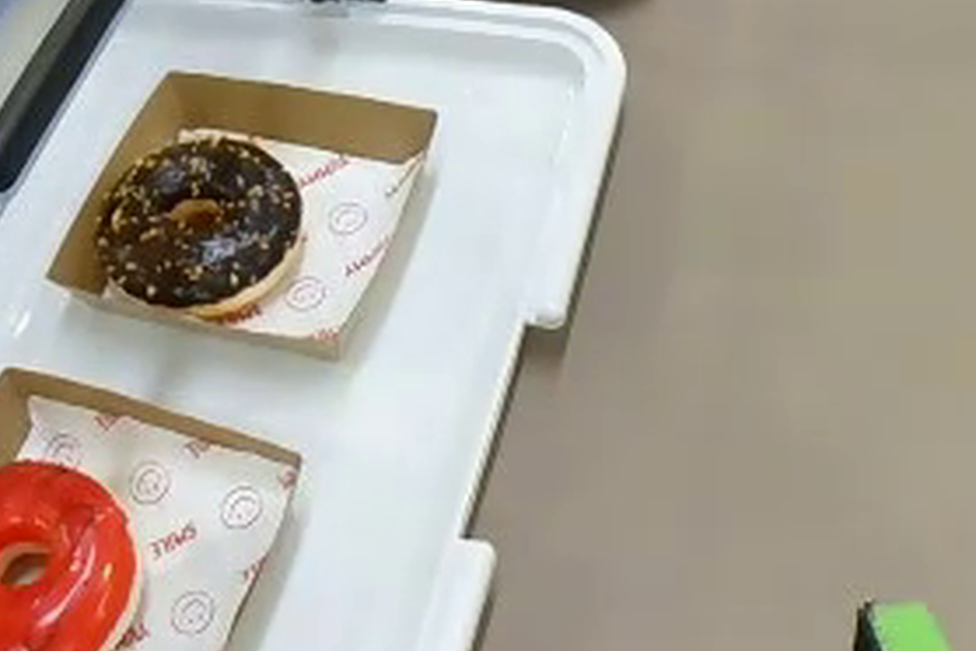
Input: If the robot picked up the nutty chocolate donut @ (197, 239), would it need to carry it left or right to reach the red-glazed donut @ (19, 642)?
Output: left
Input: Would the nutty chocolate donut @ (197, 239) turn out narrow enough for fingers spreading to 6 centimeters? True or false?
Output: False.
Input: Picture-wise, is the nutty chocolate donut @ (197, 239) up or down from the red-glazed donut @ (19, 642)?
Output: up
